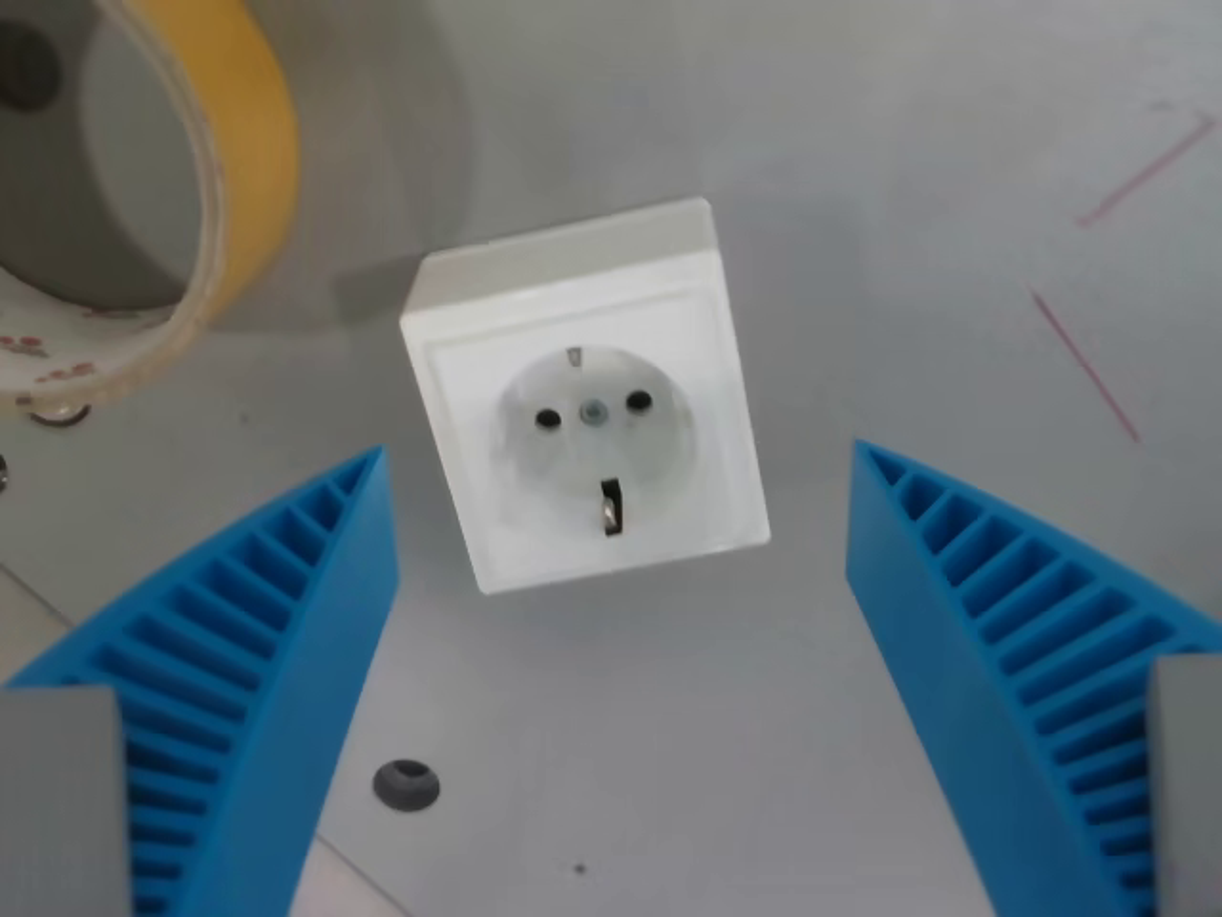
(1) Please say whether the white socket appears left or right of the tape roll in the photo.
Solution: Right
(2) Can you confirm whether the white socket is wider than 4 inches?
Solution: Nope
